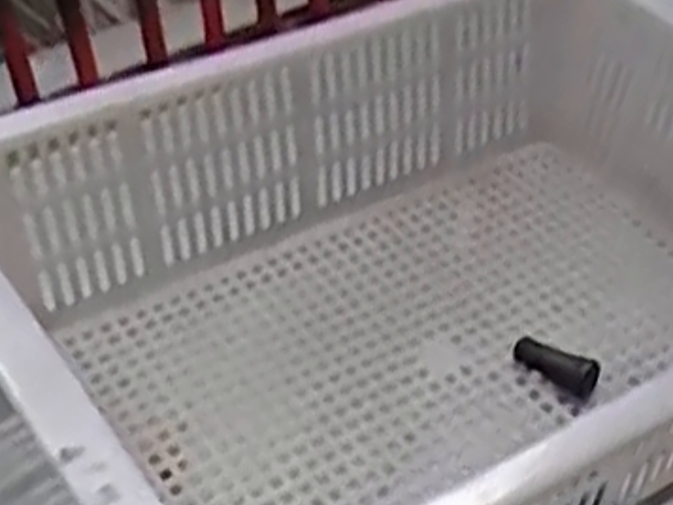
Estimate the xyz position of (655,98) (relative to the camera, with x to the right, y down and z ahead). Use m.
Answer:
(0.218, -0.106, 0.842)

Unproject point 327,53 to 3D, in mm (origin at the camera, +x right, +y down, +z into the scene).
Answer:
(-5, -124, 785)

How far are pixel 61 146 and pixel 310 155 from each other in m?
0.169

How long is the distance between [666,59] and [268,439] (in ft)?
1.267

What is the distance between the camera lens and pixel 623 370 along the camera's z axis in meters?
0.727

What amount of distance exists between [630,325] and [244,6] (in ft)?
1.496

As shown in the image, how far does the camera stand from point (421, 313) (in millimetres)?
766

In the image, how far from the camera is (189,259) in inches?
31.06

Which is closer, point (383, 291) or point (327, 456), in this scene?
point (327, 456)

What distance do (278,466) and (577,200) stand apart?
0.962ft

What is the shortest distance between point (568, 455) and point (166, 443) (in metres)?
0.255

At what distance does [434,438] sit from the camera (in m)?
0.695

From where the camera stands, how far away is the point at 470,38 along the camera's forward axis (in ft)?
2.711

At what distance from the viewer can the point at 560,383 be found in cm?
71.5

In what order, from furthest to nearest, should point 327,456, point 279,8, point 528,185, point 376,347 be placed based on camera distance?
point 279,8 → point 528,185 → point 376,347 → point 327,456

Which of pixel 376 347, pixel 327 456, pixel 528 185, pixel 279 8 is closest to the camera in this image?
pixel 327 456

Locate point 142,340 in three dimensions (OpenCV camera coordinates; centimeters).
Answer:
(-11.5, 5.2, 74.8)

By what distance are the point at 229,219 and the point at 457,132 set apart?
7.02 inches

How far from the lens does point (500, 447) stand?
688mm

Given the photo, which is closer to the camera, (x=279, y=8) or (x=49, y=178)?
(x=49, y=178)

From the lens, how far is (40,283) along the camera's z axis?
74.1 centimetres

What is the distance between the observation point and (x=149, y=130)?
0.737 m
